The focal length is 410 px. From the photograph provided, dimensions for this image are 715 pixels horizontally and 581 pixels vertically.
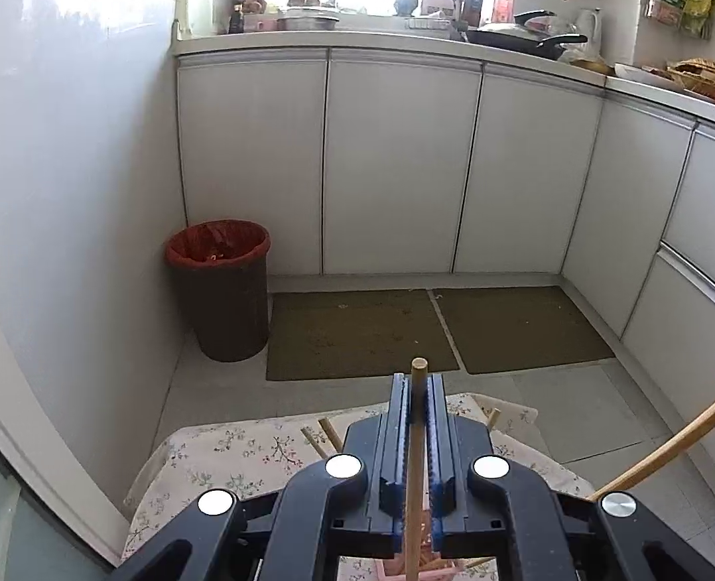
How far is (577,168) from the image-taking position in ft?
3.541

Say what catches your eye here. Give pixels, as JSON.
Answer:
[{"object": "pink holder", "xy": [417, 580]}]

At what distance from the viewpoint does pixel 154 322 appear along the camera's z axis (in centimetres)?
86.7

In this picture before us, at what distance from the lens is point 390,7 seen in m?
1.300

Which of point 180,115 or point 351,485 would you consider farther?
point 180,115

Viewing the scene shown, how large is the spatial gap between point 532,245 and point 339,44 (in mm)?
847

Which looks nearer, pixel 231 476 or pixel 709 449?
pixel 231 476

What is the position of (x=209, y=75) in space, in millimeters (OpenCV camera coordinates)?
(-393, -532, 883)

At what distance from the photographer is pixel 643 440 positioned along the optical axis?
2.538 feet

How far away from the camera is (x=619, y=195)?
0.947 m

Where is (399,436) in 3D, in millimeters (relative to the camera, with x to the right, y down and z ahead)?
(9, 33, 88)

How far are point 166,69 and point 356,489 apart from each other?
104.8 centimetres

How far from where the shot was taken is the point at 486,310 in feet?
4.064

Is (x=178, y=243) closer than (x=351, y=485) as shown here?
No

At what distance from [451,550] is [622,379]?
116.9cm

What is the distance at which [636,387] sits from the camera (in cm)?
93.0

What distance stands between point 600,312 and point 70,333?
129.7 cm

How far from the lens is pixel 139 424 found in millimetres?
738
